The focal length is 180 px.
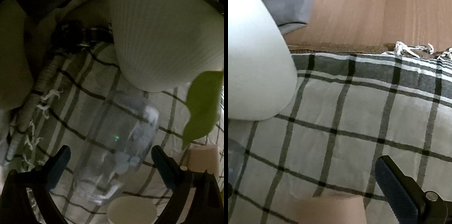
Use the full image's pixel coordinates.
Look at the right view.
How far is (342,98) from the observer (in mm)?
213

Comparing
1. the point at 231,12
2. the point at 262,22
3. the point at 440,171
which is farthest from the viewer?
the point at 440,171

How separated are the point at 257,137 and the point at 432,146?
21.5 cm

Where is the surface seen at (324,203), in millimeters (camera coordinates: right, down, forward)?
(-10, 75, 136)

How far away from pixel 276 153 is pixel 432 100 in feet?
0.65

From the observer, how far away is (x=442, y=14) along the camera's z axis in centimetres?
22.7

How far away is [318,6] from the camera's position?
27.1 centimetres

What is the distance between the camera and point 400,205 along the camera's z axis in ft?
0.27

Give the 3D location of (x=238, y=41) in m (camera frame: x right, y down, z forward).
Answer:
(-0.068, -0.049, 0.104)

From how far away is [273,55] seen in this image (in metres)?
0.16

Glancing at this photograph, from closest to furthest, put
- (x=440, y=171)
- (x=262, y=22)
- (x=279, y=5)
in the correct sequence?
(x=262, y=22), (x=440, y=171), (x=279, y=5)

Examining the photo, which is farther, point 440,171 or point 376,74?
point 376,74

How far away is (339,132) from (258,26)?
13.7cm

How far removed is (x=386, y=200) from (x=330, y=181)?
66mm

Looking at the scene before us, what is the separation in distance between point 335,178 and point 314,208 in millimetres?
58

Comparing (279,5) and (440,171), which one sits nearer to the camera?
(440,171)

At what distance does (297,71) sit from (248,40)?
120 millimetres

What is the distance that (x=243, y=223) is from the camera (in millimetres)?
190

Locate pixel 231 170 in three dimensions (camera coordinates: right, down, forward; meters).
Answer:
(-0.147, 0.085, 0.215)

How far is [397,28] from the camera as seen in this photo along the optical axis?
23.3cm

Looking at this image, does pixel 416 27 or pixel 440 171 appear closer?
pixel 440 171

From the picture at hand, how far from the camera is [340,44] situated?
241 mm

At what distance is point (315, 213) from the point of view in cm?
13.3
